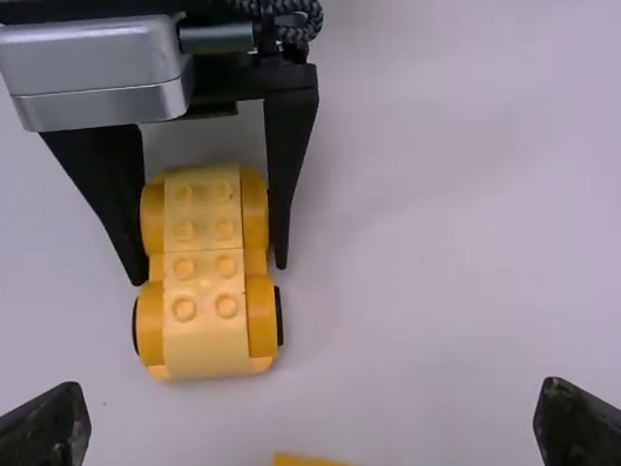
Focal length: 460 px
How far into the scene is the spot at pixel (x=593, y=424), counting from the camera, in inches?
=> 3.0
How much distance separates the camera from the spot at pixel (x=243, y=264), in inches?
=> 7.4
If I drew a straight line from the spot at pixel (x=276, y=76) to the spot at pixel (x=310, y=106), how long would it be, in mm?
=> 16
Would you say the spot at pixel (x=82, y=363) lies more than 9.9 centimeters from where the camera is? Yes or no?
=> Yes.
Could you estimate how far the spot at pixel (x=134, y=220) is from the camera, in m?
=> 0.193
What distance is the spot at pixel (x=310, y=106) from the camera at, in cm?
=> 17.0
